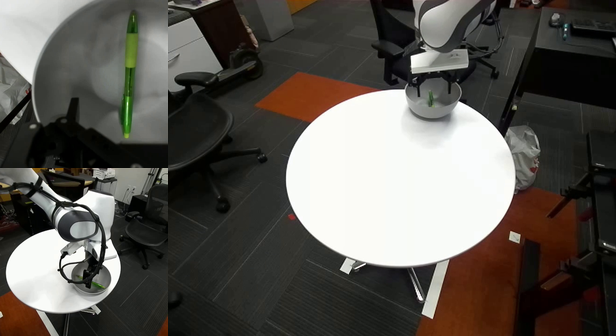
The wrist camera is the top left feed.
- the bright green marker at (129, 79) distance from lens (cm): 17.2
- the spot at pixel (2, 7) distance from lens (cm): 18.2
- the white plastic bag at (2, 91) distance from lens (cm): 82.1
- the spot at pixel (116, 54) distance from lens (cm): 18.1
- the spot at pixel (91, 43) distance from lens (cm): 17.0
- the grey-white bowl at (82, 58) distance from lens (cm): 17.1
